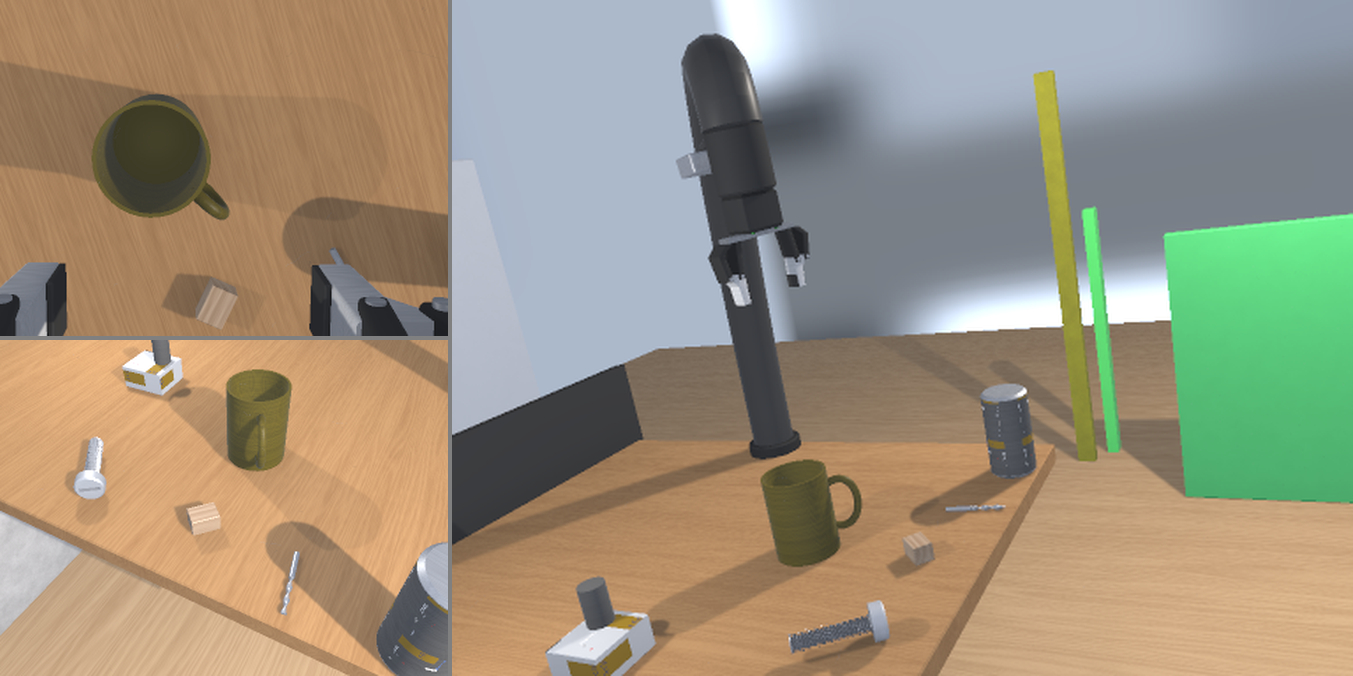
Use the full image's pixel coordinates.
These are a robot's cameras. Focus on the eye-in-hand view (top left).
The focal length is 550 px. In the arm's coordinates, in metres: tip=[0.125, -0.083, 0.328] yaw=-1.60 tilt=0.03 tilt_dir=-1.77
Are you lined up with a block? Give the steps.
Block: at (215, 303)
Where the gripper would land: (179, 144)
Error right in the picture ≈ 0.032 m
Error up in the picture ≈ -0.136 m
Picture right, in the arm's axes = (cos(yaw), sin(yaw)) = (cos(-1.60), sin(-1.60)) = (-0.029, -1.000)
Picture up, in the arm's axes = (-sin(yaw), cos(yaw)) = (1.000, -0.029)
Move = error right × picture right + error up × picture up = 0.032 × (-0.029, -1.000) + (-0.136) × (1.000, -0.029) = (-0.137, -0.028) m
Goal = tip + move = (0.125, -0.083) + (-0.137, -0.028) = (-0.012, -0.111) m
Length of the move = √((-0.137)² + (-0.028)²) = 0.140 m
Lined up (within 0.02 m)? 0.140 ≥ 0.02, so no
